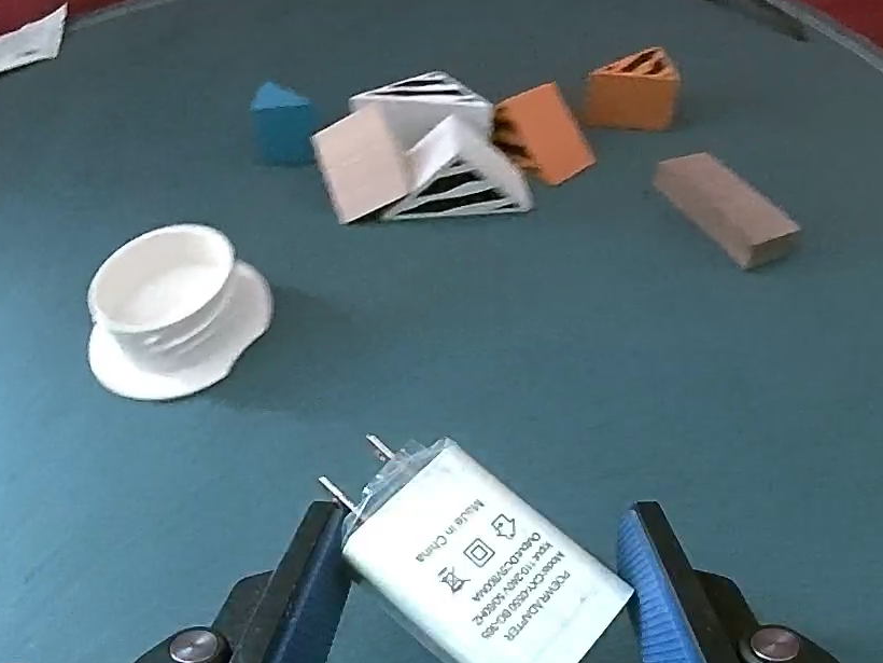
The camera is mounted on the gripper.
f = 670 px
Which side of the white power adapter needs a block so the pale wooden block at pixel column 358, row 152 can't slide sideways into it, right or left, from the camera's view?
Left.
Wedging a spacer between the brown block at pixel column 704, row 191 and the white power adapter, should it be placed just left or right of the brown block at pixel column 704, row 191 in the image?
Left.
If the pale wooden block at pixel column 358, row 152 were shoved straight toward the brown block at pixel column 704, row 191, which way would it slide in the camera's view, left or right?
Right.
Towing the brown block at pixel column 704, row 191 and the white power adapter away from the lens together, is the white power adapter the trailing one?
Yes.
